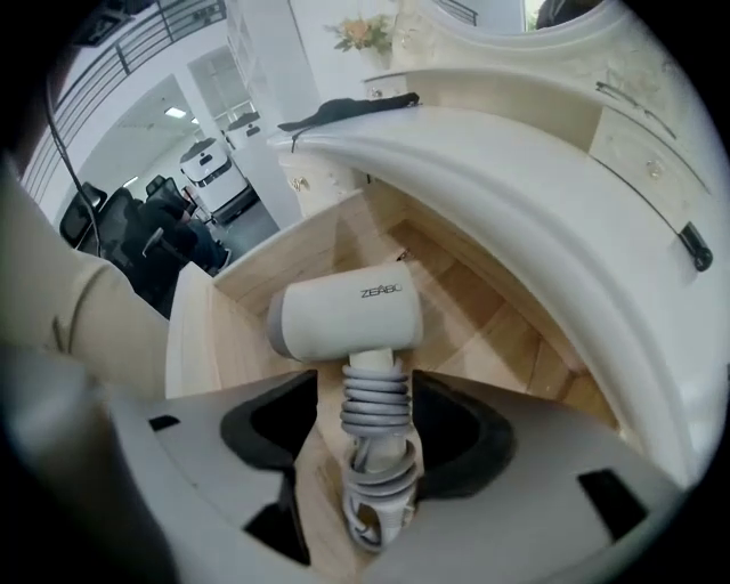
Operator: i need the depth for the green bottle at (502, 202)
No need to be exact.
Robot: Not visible
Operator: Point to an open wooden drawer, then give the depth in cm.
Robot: (501, 332), 14 cm
